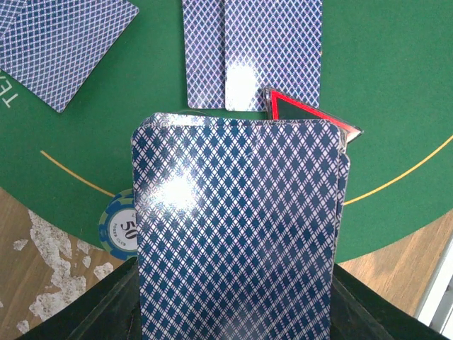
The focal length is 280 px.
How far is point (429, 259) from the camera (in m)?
0.186
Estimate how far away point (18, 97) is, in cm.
18.4
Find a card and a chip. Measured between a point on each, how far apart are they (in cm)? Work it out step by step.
Card: pixel (272, 37), depth ~ 17.6 cm
Chip: pixel (117, 221), depth ~ 17.4 cm
Difference across the image ~ 15.3 cm
Depth difference = 17.6 - 17.4 = 0.2 cm
Distance = sqrt(difference across the image**2 + depth difference**2) = sqrt(15.3**2 + 0.2**2) = 15.3 cm
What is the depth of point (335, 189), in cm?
7.0
